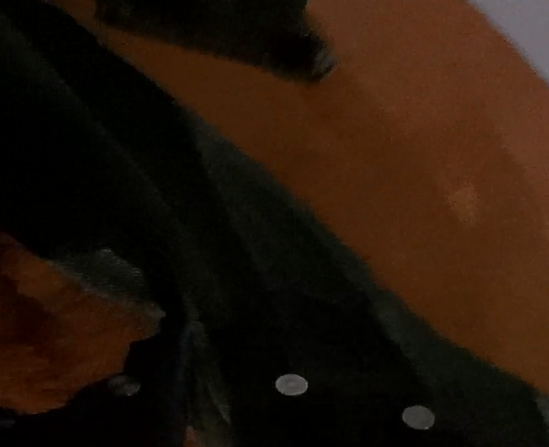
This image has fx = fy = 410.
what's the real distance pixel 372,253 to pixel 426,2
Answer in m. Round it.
~0.69 m
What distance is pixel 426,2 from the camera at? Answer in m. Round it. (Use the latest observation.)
~0.70 m
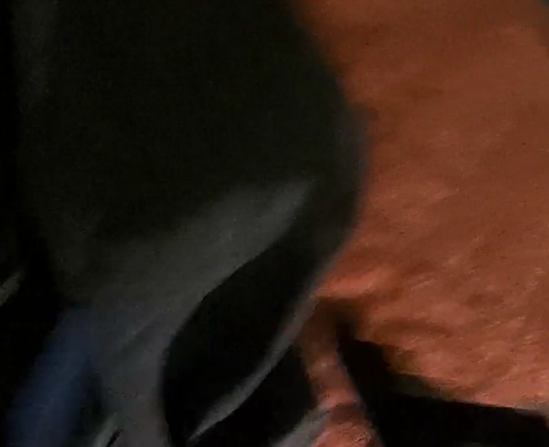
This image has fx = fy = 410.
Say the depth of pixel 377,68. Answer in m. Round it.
~0.30 m
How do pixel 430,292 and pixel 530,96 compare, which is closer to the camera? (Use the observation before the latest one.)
Pixel 430,292
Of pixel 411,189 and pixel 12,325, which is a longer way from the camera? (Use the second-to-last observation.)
Pixel 411,189
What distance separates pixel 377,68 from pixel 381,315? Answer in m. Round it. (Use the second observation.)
~0.18 m
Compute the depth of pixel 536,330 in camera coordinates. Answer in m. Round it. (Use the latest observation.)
~0.37 m
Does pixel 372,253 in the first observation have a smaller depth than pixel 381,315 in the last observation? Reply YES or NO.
YES
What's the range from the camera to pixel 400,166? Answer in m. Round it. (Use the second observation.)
~0.30 m
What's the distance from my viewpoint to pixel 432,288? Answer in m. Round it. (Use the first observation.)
~0.25 m
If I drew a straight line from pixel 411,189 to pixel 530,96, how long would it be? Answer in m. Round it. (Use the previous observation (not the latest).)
~0.63 m
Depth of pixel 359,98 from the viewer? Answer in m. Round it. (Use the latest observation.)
~0.29 m
